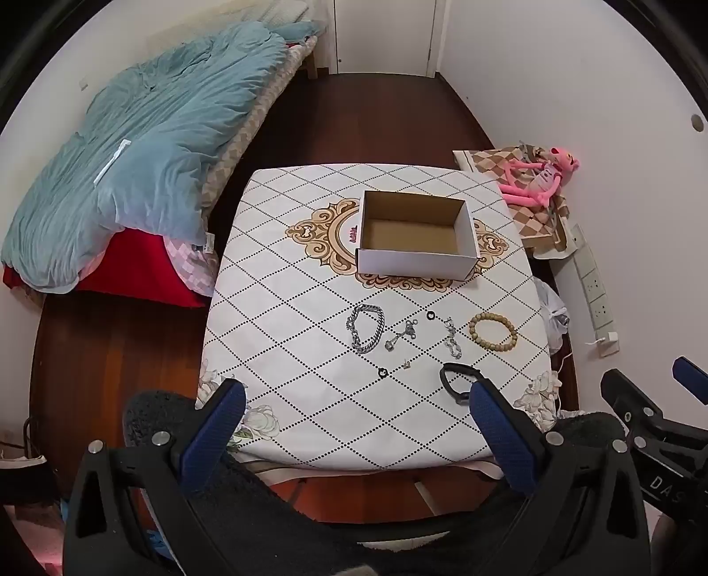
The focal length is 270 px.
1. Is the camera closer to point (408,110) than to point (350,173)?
No
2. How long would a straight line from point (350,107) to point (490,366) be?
Best guess: 175.5 centimeters.
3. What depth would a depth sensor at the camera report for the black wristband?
The depth is 36.2 centimeters.
